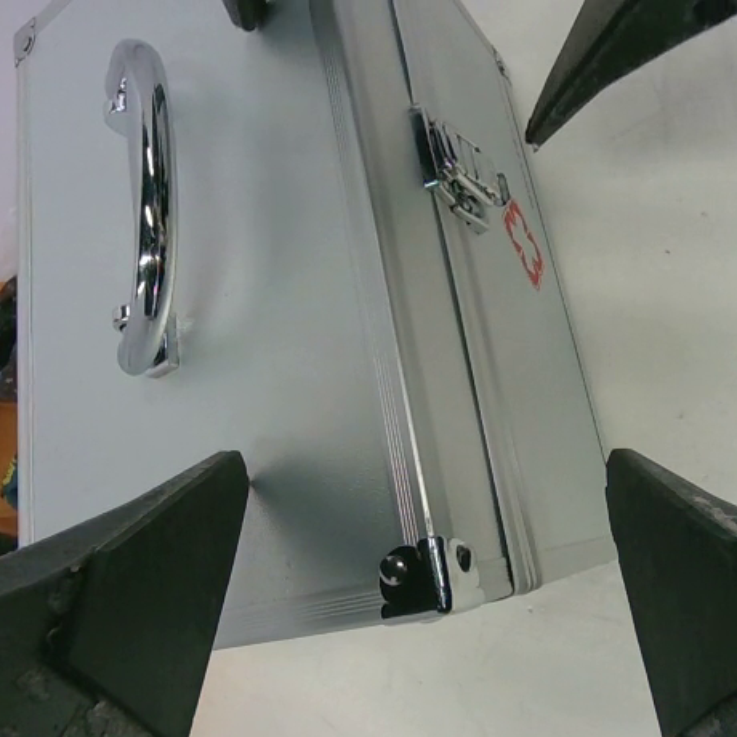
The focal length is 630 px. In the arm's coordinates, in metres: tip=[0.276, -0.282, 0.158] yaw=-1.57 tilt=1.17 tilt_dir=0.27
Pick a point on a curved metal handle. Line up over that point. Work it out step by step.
Curved metal handle: pixel (136, 79)
Going straight down, the gripper lands at: (422, 464)
Offset right in the picture ≈ -0.064 m
Offset up in the picture ≈ 0.103 m
Picture right, in the arm's axes = (cos(yaw), sin(yaw)) = (cos(-1.57), sin(-1.57)) = (0.001, -1.000)
Picture up, in the arm's axes = (-sin(yaw), cos(yaw)) = (1.000, 0.001)
Move = offset right · picture right + offset up · picture up = -0.064 · (0.001, -1.000) + 0.103 · (1.000, 0.001) = (0.103, 0.064) m
Target = tip + move = (0.276, -0.282) + (0.103, 0.064) = (0.379, -0.218) m
Distance to move = √(0.103² + 0.064²) = 0.121 m
Lined up before the move (within 0.02 m)? 0.121 ≥ 0.02, so no
